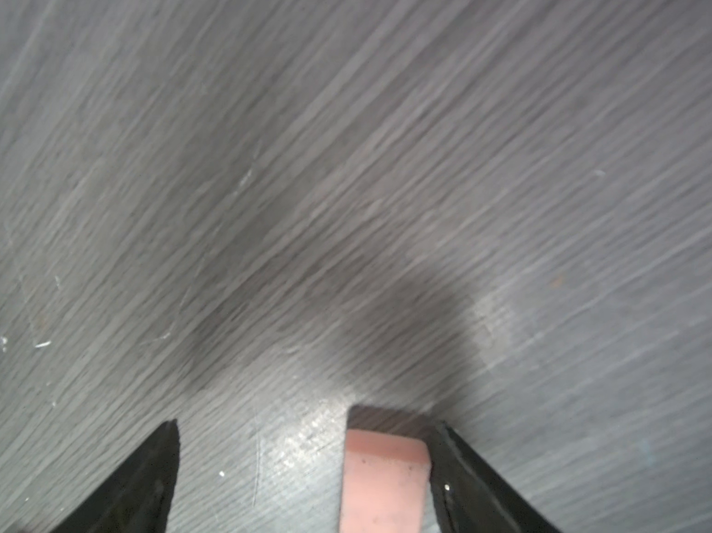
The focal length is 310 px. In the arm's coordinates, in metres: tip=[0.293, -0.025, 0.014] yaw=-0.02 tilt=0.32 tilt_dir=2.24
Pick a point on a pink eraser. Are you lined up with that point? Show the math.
Pink eraser: at (383, 482)
Going straight down, the gripper lands at: (316, 423)
Error right in the picture ≈ 0.022 m
Error up in the picture ≈ -0.009 m
Picture right, in the arm's axes = (cos(yaw), sin(yaw)) = (cos(-0.02), sin(-0.02)) = (1.000, -0.020)
Picture up, in the arm's axes = (-sin(yaw), cos(yaw)) = (0.020, 1.000)
Move = error right * picture right + error up * picture up = 0.022 * (1.000, -0.020) + (-0.009) * (0.020, 1.000) = (0.022, -0.009) m
Target = tip + move = (0.293, -0.025) + (0.022, -0.009) = (0.315, -0.034) m
Length of the move = sqrt(0.022^2 + (-0.009)^2) = 0.024 m
Lined up (within 0.02 m)? 0.024 >= 0.02, so no
